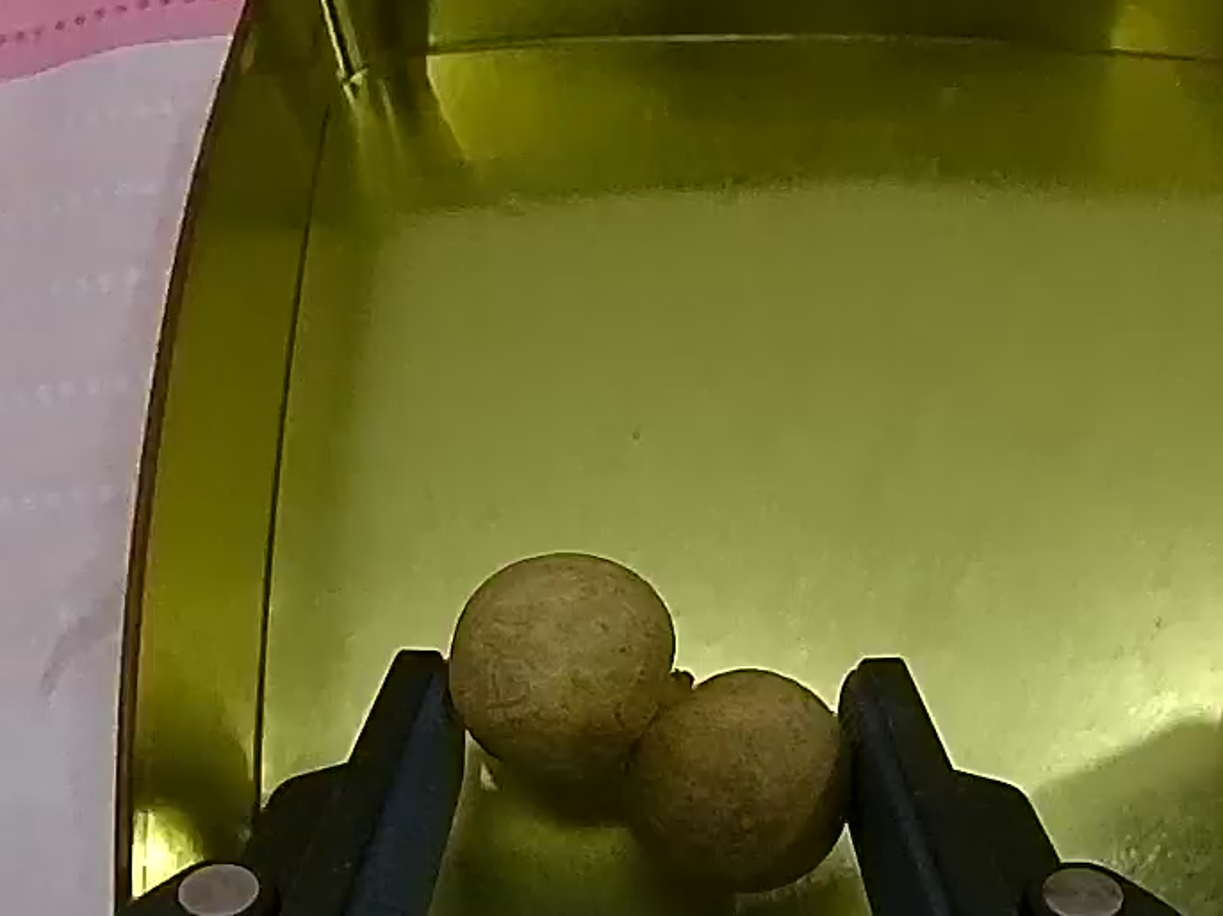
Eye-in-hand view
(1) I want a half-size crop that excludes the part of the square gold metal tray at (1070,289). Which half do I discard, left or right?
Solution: right
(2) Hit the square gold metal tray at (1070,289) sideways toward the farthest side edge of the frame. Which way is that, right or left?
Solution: left
